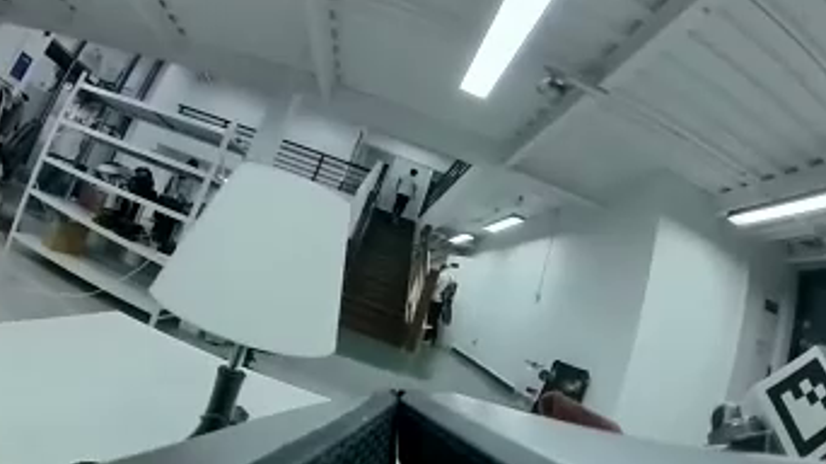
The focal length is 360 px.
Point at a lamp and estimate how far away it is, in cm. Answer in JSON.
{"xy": [257, 271], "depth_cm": 33.2}
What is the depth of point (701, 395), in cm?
241.5
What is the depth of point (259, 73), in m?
3.58
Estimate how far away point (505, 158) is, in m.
3.62
